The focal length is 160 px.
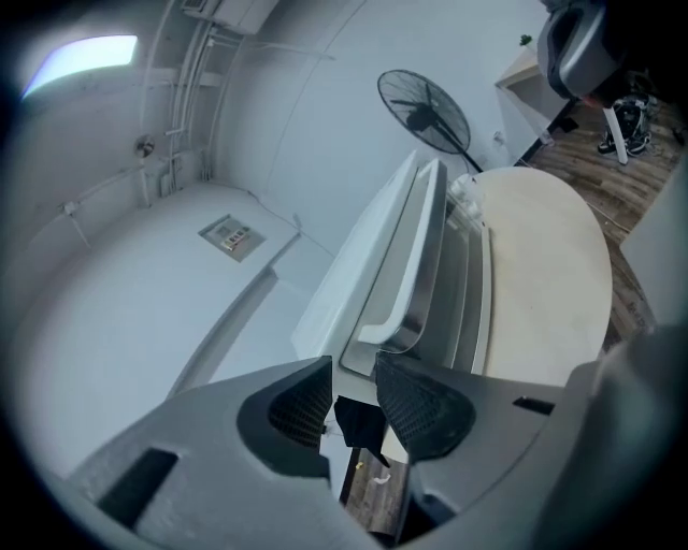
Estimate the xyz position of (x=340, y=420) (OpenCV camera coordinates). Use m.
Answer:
(-0.028, 0.485, 0.433)

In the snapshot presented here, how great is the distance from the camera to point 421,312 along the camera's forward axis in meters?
0.11

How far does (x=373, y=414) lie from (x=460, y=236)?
48.2 cm

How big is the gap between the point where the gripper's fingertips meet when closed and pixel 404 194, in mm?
202

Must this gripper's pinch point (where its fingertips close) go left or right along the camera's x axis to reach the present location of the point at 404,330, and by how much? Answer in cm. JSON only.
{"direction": "right", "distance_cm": 3.1}

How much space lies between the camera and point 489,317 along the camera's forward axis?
234 mm

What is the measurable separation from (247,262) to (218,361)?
0.86 metres

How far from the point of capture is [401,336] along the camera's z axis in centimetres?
10.7

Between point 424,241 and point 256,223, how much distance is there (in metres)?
1.96

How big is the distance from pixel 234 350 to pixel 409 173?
56.48 inches

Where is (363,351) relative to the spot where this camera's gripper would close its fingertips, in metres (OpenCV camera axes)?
(0.005, 0.011, 0.019)

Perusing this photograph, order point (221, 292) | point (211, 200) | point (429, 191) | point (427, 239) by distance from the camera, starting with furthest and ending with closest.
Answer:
point (211, 200)
point (221, 292)
point (429, 191)
point (427, 239)

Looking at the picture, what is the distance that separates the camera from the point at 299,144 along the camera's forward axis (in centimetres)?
134.0

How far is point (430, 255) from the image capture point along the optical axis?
12.7 cm

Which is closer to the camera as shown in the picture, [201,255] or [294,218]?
[201,255]

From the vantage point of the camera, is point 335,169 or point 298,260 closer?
point 335,169

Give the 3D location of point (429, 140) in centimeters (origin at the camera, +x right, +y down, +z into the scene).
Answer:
(60.9, -101.9, 94.3)

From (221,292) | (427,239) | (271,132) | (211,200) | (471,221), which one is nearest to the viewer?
(427,239)

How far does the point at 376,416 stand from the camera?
1.116ft

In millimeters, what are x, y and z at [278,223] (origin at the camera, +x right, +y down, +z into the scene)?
(-842, -618, 1833)

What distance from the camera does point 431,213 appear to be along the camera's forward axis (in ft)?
0.48

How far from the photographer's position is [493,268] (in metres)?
0.30

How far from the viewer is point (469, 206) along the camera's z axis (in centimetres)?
28.5

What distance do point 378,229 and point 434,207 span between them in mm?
64

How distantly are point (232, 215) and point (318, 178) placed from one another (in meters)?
1.04

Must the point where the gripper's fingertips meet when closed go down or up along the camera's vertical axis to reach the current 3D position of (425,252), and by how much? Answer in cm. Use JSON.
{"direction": "up", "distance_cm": 7.1}

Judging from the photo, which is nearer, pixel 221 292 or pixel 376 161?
pixel 221 292
